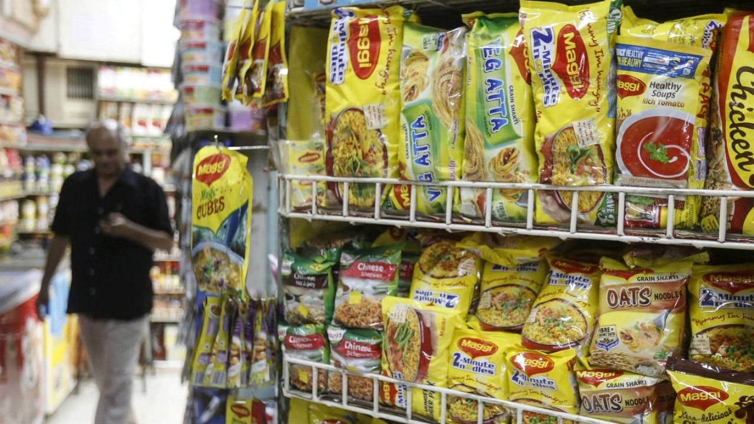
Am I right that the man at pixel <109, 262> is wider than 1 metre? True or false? false
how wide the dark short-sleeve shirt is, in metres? Just about 0.52 metres.
